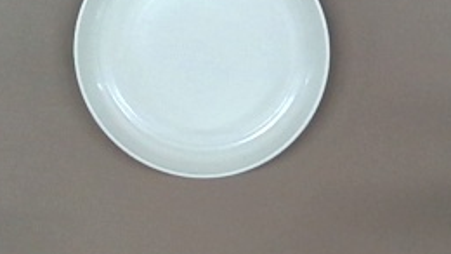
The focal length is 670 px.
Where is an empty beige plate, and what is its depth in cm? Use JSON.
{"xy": [200, 51], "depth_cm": 54.4}
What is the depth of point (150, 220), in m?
0.58
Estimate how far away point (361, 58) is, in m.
0.55
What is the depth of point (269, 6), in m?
0.53
